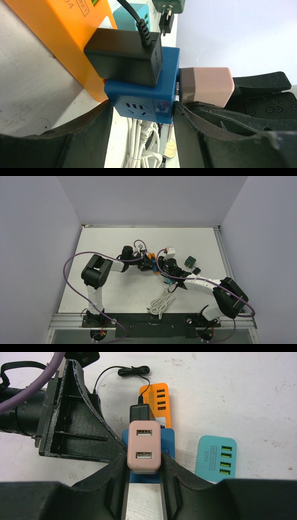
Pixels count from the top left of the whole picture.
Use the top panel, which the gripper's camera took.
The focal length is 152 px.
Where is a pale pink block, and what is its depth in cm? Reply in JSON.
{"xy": [206, 85], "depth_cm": 12.9}
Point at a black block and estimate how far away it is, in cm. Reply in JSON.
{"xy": [122, 56], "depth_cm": 9.8}
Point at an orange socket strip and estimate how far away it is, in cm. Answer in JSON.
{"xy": [63, 35], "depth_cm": 9.4}
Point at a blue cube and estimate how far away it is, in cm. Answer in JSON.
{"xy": [140, 101], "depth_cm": 12.8}
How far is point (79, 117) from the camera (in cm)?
9.7
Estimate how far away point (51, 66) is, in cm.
12.0
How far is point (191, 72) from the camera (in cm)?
13.6
